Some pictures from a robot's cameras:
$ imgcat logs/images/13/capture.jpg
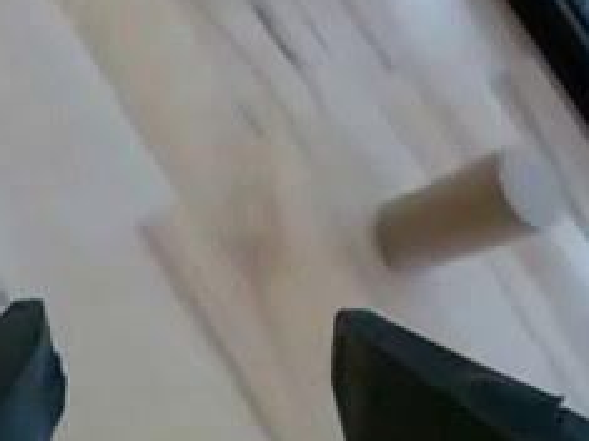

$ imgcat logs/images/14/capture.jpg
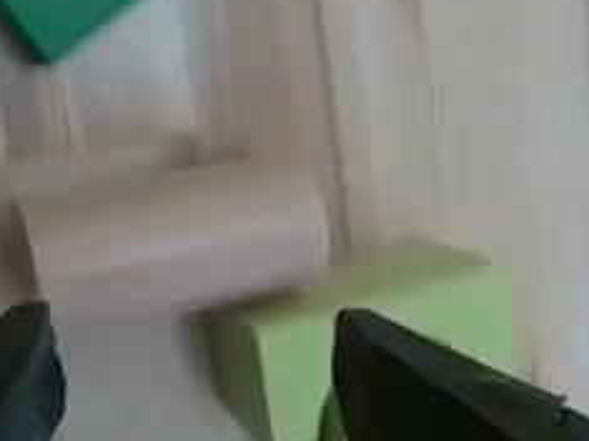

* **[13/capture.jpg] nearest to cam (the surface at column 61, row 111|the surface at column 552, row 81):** The surface at column 61, row 111
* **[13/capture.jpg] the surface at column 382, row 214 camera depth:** 32 centimeters
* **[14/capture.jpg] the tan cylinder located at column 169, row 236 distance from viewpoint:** 16 centimeters
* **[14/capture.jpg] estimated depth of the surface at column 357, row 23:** 20 centimeters
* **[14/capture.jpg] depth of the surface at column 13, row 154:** 17 centimeters
